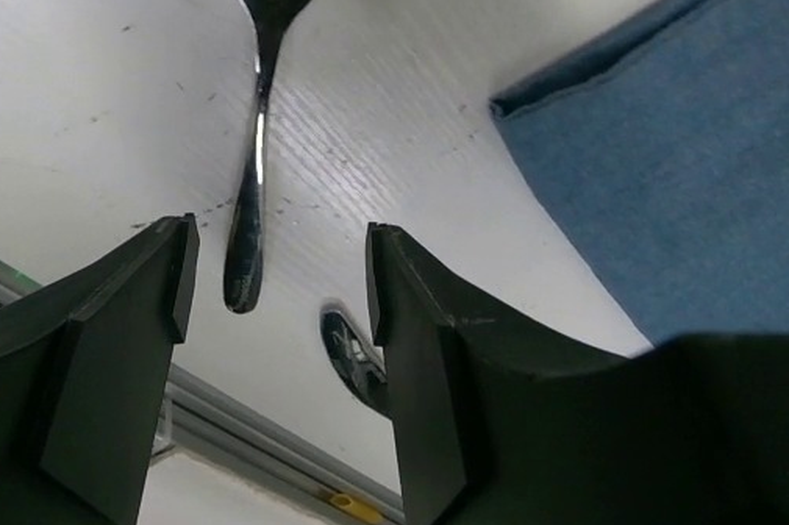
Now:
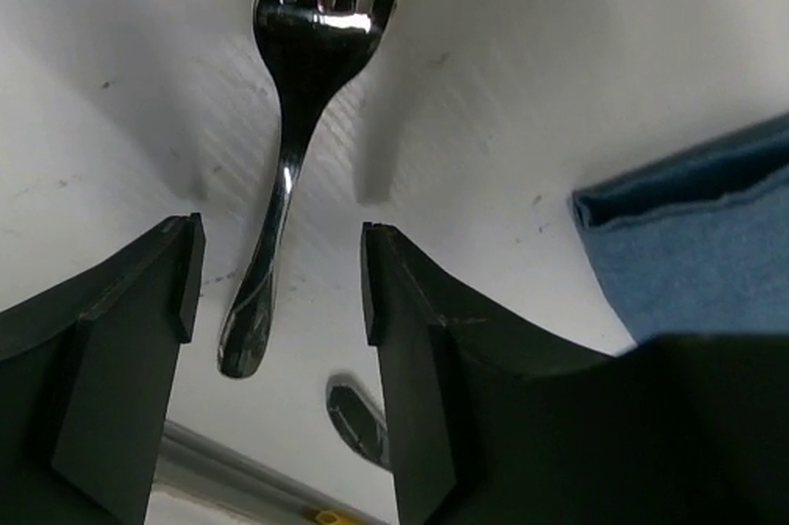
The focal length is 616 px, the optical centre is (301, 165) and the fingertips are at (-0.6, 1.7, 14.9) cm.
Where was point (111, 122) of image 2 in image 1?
[131, 61]
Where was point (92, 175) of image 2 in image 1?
[117, 111]
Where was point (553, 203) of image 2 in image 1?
[476, 111]
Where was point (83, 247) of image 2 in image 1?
[109, 179]
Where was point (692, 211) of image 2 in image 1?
[571, 93]
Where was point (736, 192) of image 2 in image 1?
[599, 74]
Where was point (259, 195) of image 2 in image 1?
[245, 118]
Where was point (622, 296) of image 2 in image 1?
[543, 187]
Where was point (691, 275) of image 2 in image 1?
[595, 164]
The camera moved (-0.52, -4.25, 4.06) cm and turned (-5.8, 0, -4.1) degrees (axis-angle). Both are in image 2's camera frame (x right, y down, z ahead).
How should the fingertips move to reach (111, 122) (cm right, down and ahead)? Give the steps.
In image 1: (131, 61)
Lens distortion: small
With the camera's turn undone = (131, 61) rotated by (5.8, 0, 4.1) degrees = (137, -17)
Parallax in y = -17 − 122 = -139 px
Pixels from centre = -17 − 165 = -182 px
Depth = (focal length × move down − pixels from centre × move ahead) / parallax = (616 × (-4.25) − (-182) × 4.06) / (-139) = (-2618 − (-738.92)) / (-139) = -1879.08 / (-139) = 13.5 cm
Right of the camera = (x − centre x) × depth / focal length = (111 − 301) × 13.5 / 616 = -4.2 cm
Down from the camera = (y − centre y) × depth / focal length = (122 − 165) × 13.5 / 616 = -0.9 cm
Offset = (right, down, depth) − fingertips = (-4.2, -0.9, 13.5) − (-0.6, 1.7, 14.9) = (-3.6, -2.6, -1.4) cm
Between the fingers? no
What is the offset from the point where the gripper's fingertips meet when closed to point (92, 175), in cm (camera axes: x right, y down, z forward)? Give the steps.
In image 1: (117, 111)
Lens distortion: small
With the camera's turn undone = (117, 111) rotated by (5.8, 0, 4.1) degrees = (121, 34)
Parallax in y = 34 − 175 = -141 px
Pixels from centre = 34 − 165 = -131 px
Depth = (focal length × move down − pixels from centre × move ahead) / parallax = (616 × (-4.25) − (-131) × 4.06) / (-141) = (-2618 − (-531.86)) / (-141) = -2086.14 / (-141) = 14.8 cm
Right of the camera = (x − centre x) × depth / focal length = (92 − 301) × 14.8 / 616 = -5.0 cm
Down from the camera = (y − centre y) × depth / focal length = (175 − 165) × 14.8 / 616 = 0.2 cm
Offset = (right, down, depth) − fingertips = (-5.0, 0.2, 14.8) − (-0.6, 1.7, 14.9) = (-4.4, -1.5, -0.1) cm
Between the fingers? maybe
